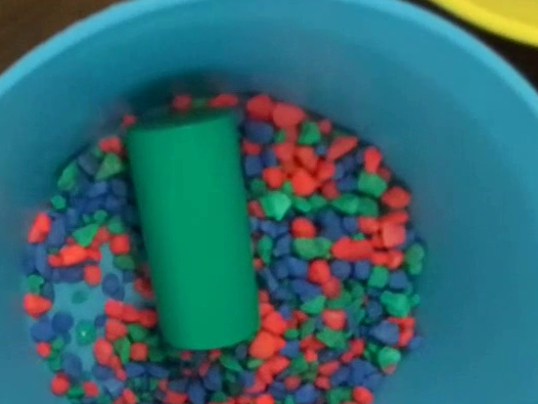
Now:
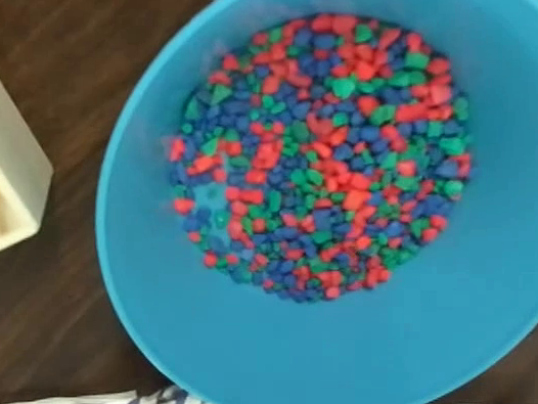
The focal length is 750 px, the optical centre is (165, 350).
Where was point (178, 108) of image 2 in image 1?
[51, 172]
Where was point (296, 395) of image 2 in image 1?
out of view
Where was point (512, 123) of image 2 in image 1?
[479, 289]
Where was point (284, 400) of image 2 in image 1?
out of view
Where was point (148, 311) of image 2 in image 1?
out of view
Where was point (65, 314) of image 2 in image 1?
out of view
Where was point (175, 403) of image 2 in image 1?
out of view
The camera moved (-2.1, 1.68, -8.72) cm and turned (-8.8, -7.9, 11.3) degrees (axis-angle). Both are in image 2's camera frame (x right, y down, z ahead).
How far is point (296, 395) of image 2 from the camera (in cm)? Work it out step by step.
Match in image 1: out of view, so can't triangulate
Depth by eye ≈ 30.6 cm
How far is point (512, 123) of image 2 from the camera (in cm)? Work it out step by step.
Match in image 1: (479, 289)
Lens distortion: small
Corrected for the turn = (479, 289) rotated by (8.8, 7.9, -11.3) degrees = (589, 84)
Parallax in x = 589 − 512 = 77 px
Pixels from centre = 589 − 165 = 424 px
Depth = (focal length × move right − pixels from centre × move ahead) ÷ parallax = (750 × (-2.1) − 424 × (-8.72)) ÷ 77 = (-1575 − (-3697.28)) ÷ 77 = 2122.28 ÷ 77 = 27.6 cm
